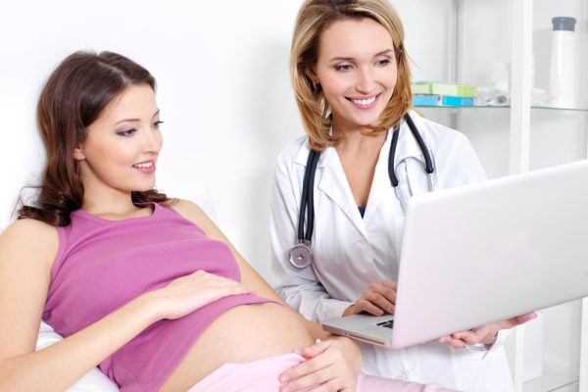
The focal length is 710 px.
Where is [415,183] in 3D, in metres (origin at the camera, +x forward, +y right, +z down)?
(1.61, 0.27, -0.03)

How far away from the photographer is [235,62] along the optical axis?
6.06 feet

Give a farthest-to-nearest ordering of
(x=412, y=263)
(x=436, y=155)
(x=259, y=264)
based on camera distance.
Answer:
1. (x=259, y=264)
2. (x=436, y=155)
3. (x=412, y=263)

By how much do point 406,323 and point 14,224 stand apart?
2.44 ft

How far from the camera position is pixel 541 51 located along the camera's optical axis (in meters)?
2.27

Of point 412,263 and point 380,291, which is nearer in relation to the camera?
point 412,263

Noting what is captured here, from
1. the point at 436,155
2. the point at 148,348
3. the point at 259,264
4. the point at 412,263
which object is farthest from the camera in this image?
the point at 259,264

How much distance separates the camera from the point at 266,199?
1955 mm

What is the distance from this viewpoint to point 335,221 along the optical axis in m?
1.66

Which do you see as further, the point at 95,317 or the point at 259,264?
the point at 259,264

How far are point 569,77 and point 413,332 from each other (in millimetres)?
1480

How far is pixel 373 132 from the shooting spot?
1669mm

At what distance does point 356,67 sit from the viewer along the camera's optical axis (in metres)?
1.60

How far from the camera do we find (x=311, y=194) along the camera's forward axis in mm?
1666

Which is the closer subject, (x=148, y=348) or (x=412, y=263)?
(x=412, y=263)

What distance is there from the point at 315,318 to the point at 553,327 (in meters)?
1.15

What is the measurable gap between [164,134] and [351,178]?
1.50ft

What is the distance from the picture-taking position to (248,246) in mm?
1939

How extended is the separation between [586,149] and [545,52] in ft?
1.13

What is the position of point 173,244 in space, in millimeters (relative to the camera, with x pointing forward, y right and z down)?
(1416, -238, 96)

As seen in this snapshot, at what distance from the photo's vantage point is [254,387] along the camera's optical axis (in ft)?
3.91

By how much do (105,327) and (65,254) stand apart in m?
0.25

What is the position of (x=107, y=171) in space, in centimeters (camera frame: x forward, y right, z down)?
(141, -37, -5)
